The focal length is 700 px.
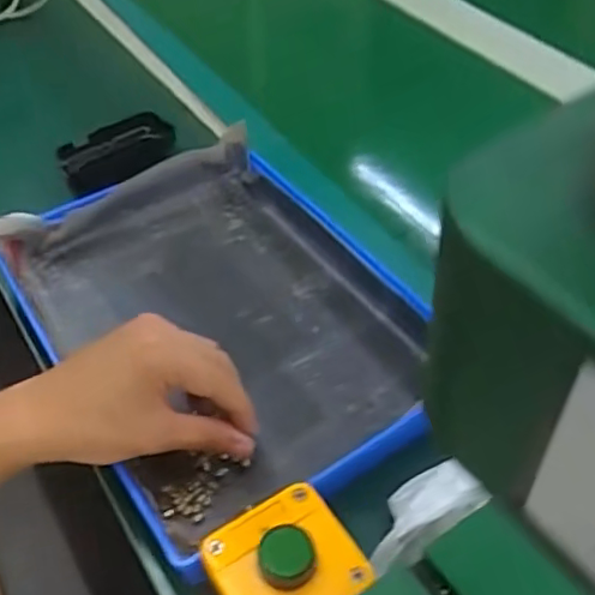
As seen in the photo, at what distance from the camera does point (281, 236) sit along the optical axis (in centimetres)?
59.6

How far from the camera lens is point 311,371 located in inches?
19.65

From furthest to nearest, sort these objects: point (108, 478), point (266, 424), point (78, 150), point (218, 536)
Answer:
point (78, 150), point (266, 424), point (108, 478), point (218, 536)

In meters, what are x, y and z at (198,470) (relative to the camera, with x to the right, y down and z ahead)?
(-0.062, 0.108, 0.440)

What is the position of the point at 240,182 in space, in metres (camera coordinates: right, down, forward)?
(-0.052, -0.104, 0.637)

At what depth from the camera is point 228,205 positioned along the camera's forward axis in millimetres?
622

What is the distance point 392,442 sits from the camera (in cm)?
42.8

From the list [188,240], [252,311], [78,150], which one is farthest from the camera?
[78,150]

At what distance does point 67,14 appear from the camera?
88.2 cm

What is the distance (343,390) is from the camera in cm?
48.9

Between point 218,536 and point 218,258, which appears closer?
point 218,536

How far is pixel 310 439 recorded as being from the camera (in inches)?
18.26

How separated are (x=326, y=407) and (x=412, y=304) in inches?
4.25

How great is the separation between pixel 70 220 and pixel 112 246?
40 mm

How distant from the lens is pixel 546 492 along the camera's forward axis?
3.59 inches

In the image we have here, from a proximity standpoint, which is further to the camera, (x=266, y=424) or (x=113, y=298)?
(x=113, y=298)

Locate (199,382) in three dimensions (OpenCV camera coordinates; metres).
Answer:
(-0.055, 0.047, 0.392)

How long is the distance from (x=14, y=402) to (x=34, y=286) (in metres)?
0.18

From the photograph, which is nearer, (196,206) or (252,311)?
(252,311)

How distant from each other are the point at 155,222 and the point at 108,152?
0.12 meters

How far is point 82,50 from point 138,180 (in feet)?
1.08

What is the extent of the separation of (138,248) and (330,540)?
318 mm

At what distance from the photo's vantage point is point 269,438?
46.3 centimetres
